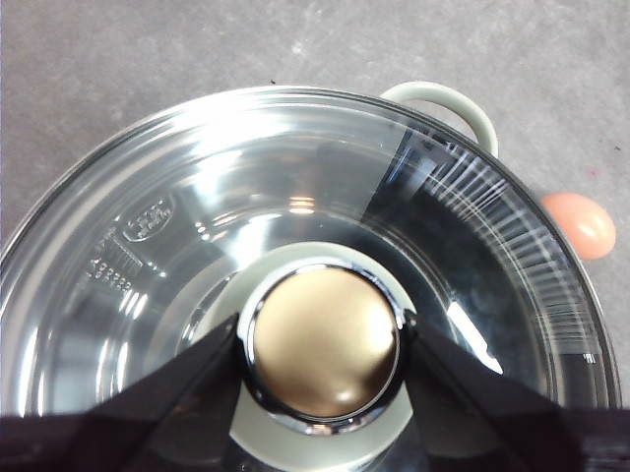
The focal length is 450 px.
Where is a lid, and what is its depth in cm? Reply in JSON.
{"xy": [211, 196], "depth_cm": 22.1}
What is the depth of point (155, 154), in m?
0.20
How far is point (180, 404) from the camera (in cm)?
9.3
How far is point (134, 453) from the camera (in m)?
0.08
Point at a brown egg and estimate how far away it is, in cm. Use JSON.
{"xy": [587, 225], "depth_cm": 32.4}
